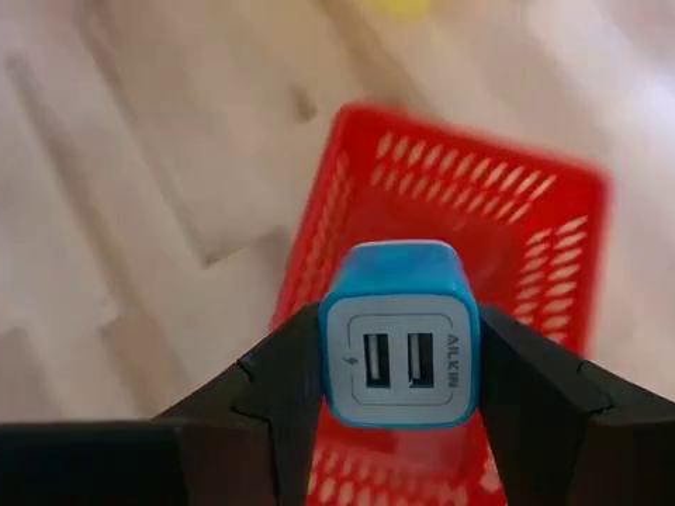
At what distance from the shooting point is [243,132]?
0.799 ft

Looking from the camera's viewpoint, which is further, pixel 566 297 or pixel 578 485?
pixel 566 297

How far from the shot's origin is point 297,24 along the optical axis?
0.257 metres

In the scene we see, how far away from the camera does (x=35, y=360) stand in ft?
0.721

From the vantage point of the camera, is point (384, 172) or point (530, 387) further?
point (384, 172)

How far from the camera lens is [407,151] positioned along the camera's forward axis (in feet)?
0.639

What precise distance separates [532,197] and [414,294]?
13.6 cm

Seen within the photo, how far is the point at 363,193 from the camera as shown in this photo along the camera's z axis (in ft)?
0.752

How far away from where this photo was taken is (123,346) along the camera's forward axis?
22.1 cm

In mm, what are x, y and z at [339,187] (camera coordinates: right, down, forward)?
(1, -28, 198)

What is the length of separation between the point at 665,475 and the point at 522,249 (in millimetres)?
190

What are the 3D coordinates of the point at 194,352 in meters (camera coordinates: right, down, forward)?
(-0.067, 0.047, 0.220)

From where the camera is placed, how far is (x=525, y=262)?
0.218 meters

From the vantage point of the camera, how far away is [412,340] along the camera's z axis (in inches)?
3.50

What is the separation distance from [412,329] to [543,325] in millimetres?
125

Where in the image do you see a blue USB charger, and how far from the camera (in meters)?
[397,335], 0.089 meters

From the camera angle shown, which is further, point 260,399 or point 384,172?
point 384,172

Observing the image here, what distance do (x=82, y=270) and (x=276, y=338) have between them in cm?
18.1
